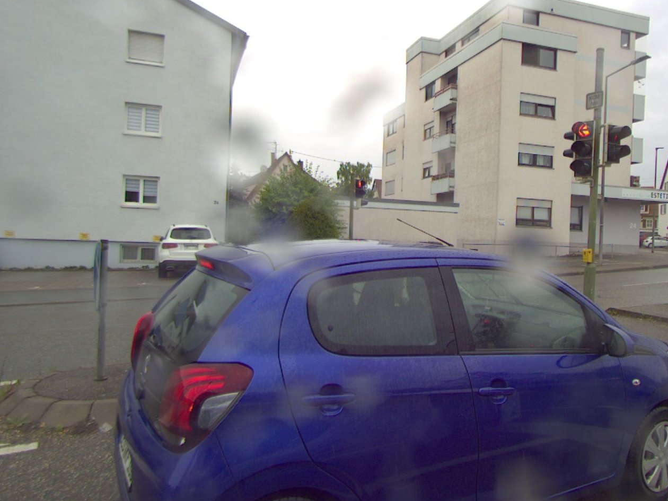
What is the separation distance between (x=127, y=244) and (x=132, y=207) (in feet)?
4.46

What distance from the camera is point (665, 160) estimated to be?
232 ft

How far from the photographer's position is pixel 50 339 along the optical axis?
1950 centimetres

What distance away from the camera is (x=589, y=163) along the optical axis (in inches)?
303

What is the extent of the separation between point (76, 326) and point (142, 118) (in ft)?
25.6

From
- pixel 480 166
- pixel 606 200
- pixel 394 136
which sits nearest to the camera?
pixel 480 166

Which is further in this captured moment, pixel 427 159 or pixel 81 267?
pixel 427 159

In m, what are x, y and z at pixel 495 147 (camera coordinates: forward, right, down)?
(28.65, 9.07, -5.57)

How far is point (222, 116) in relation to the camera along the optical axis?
68.8 ft

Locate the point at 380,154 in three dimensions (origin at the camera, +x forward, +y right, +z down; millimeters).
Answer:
(51606, 4759, -9236)

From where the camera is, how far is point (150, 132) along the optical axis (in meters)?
20.2

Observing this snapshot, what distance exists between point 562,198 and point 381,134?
24.8 meters

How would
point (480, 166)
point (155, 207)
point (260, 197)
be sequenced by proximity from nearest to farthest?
point (260, 197) < point (155, 207) < point (480, 166)

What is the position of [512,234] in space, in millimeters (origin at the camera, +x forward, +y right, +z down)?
(29061, 10172, -879)

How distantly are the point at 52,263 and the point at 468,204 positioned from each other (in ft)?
72.2

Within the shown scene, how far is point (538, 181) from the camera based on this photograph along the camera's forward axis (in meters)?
29.5

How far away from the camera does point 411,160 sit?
39773 mm

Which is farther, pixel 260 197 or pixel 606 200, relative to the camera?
pixel 606 200

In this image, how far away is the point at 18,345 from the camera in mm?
19176

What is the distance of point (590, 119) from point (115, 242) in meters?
17.5

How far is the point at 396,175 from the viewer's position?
4757cm

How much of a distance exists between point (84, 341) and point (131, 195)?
21.2 feet

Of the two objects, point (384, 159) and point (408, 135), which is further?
point (384, 159)
